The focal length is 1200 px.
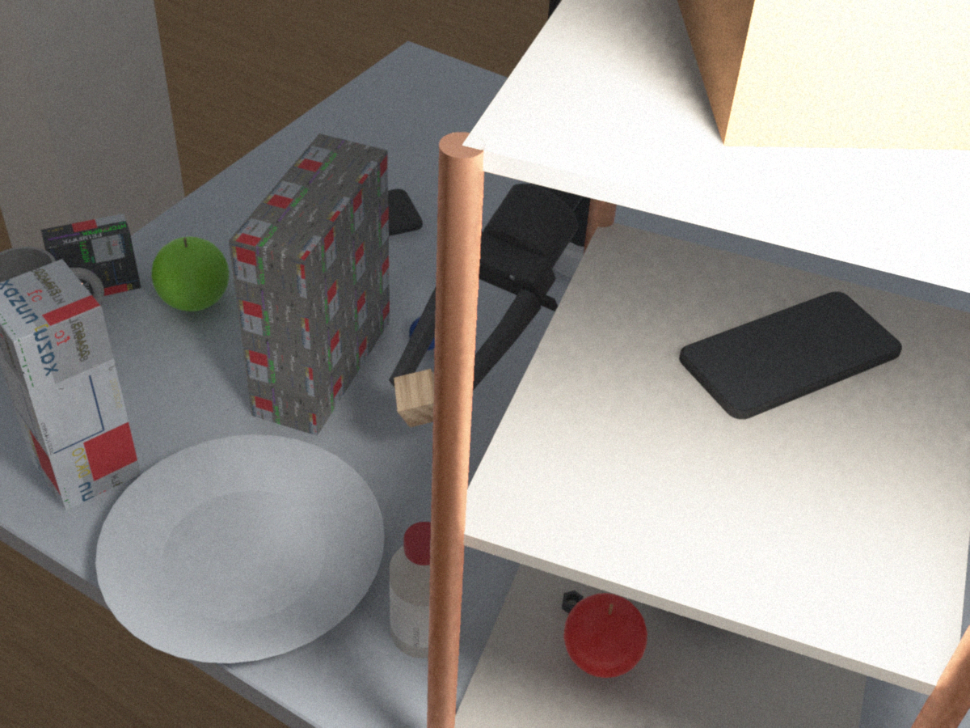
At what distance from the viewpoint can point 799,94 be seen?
496mm

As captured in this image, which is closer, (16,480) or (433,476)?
(433,476)

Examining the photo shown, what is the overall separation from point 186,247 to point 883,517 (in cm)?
72.9

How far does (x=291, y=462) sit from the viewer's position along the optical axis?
1.050 m

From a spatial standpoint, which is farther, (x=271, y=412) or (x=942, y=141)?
(x=271, y=412)

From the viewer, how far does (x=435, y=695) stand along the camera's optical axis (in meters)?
0.794

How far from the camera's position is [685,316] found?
826mm

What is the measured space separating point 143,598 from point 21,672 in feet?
3.755

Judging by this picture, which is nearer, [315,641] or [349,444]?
[315,641]

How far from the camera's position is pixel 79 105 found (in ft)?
7.632

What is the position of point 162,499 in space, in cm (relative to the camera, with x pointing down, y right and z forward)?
(11.5, -27.3, 101.8)

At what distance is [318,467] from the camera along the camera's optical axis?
3.429 feet

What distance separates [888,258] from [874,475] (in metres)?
0.292

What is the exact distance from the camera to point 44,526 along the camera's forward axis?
100.7 cm

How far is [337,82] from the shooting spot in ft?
10.703

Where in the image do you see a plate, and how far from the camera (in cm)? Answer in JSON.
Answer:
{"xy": [239, 548], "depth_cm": 99.4}

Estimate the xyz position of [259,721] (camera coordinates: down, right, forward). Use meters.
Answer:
(0.563, -0.356, 1.895)

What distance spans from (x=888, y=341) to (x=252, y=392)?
1.827 feet
